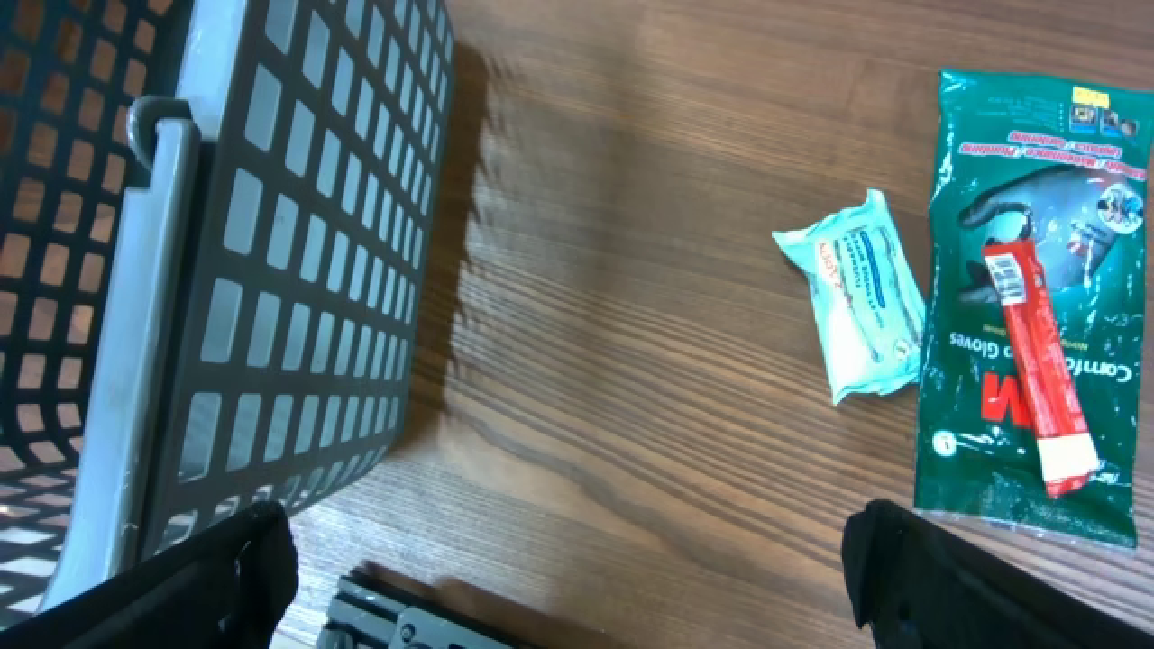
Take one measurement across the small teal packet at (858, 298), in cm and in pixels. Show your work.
Actual span ≈ 11.5 cm
Edge pixels: (829, 216), (892, 390)
Apparent span = √((892 - 829)² + (390 - 216)²) = 185 px
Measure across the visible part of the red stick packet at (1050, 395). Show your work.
Actual span ≈ 15.2 cm
Edge pixels: (1010, 243), (1076, 489)
Apparent span = √((1076 - 1010)² + (489 - 243)²) = 255 px
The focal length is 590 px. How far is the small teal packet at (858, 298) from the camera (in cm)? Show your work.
Distance from the camera = focal length · actual span / apparent span = 590 · 11.5 / 185 = 36.7 cm
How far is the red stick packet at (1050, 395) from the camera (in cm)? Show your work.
Distance from the camera = focal length · actual span / apparent span = 590 · 15.2 / 255 = 35.2 cm
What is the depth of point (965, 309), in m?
0.36
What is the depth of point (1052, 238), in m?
0.36
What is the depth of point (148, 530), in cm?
16.1
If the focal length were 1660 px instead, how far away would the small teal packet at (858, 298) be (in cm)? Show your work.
Distance from the camera = focal length · actual span / apparent span = 1660 · 11.5 / 185 = 103.2 cm
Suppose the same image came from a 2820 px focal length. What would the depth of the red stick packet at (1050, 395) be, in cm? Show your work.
Distance from the camera = focal length · actual span / apparent span = 2820 · 15.2 / 255 = 168.1 cm
